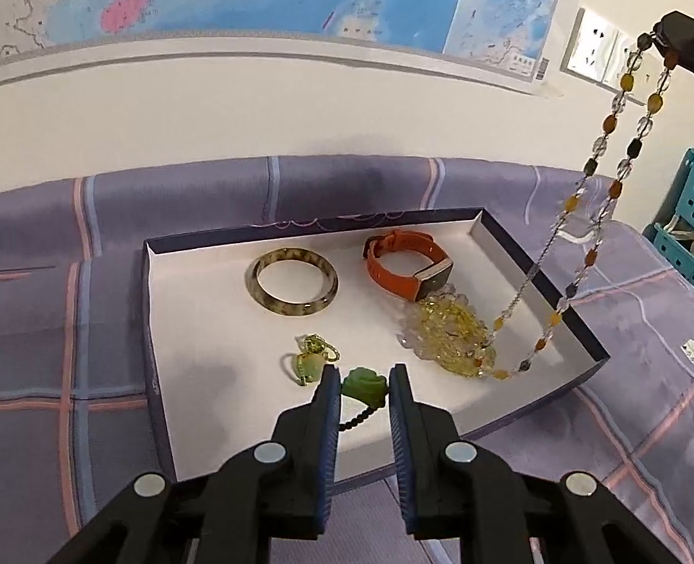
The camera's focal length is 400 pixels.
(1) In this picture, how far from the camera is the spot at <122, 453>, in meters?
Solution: 0.172 meters
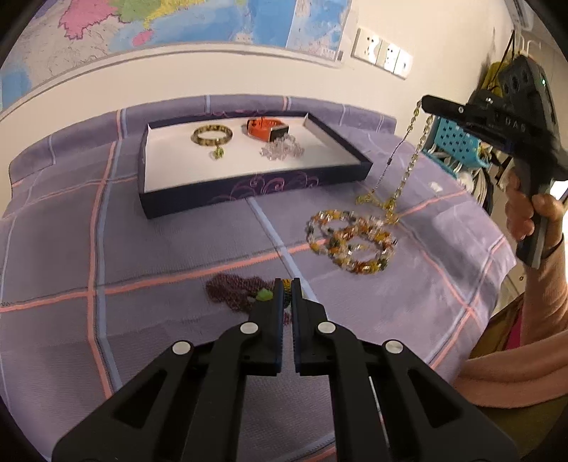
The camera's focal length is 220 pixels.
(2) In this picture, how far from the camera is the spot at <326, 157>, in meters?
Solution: 0.330 meters
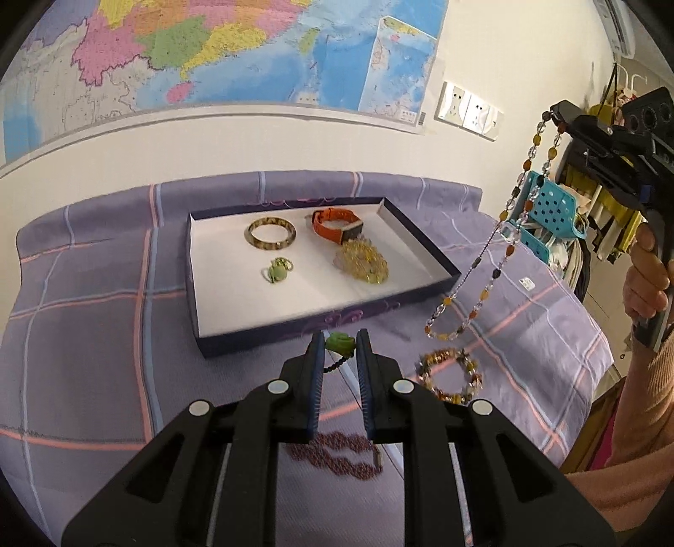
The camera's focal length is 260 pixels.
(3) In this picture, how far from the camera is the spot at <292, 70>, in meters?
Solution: 0.282 meters
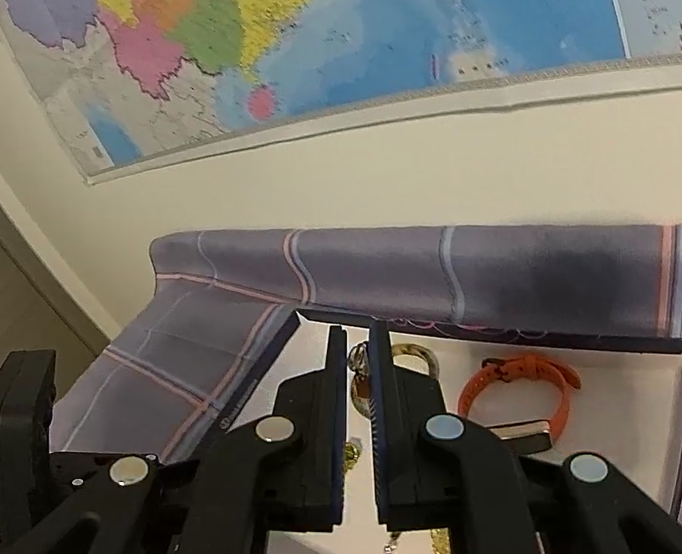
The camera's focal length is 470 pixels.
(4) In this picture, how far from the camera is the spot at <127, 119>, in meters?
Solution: 0.497 meters
